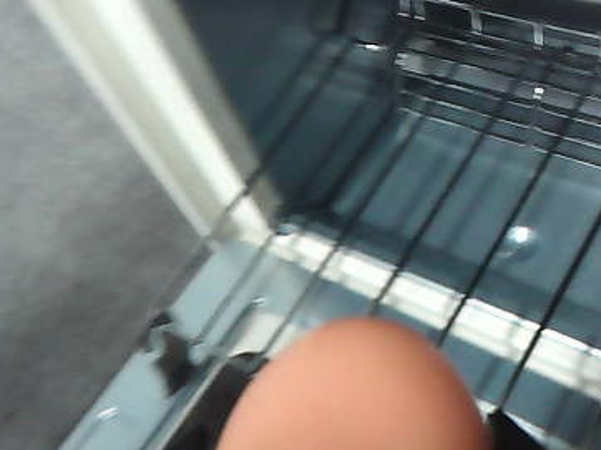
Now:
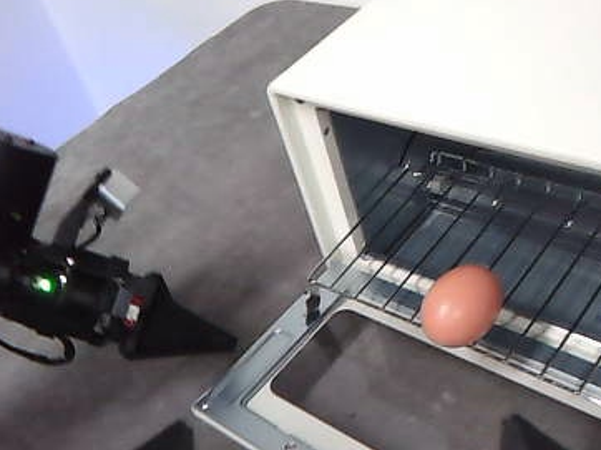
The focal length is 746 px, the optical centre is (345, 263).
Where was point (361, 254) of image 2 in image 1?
[277, 229]
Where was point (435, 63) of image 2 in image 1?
out of view
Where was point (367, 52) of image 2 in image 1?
out of view
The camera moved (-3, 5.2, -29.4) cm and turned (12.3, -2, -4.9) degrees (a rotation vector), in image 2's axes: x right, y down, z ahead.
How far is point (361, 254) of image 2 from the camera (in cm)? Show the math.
In image 1: (277, 229)
Lens distortion: small
Corrected for the turn = (277, 229) rotated by (-12.3, 2, 4.9) degrees = (299, 385)
Shift in y = 385 - 254 = 131 px
Pixels from centre = 385 - 263 = 122 px
Depth = (focal length · move down - pixels from centre · move ahead) / shift = (746 · 5.2 - 122 · (-29.4)) / 131 = (3879.2 - (-3586.8)) / 131 = 7466 / 131 = 57.0 cm
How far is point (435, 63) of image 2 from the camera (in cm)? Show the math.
In image 1: out of view, so can't triangulate
Estimated depth ≈ 45.4 cm
